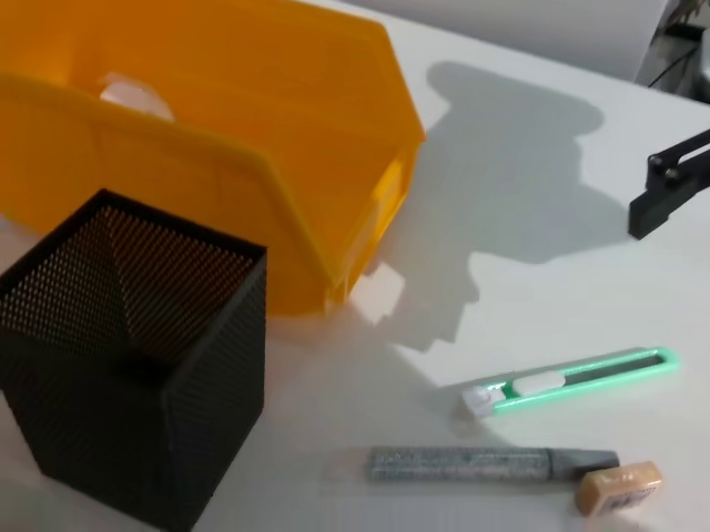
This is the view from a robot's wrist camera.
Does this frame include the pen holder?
yes
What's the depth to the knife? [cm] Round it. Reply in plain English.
34 centimetres or so.
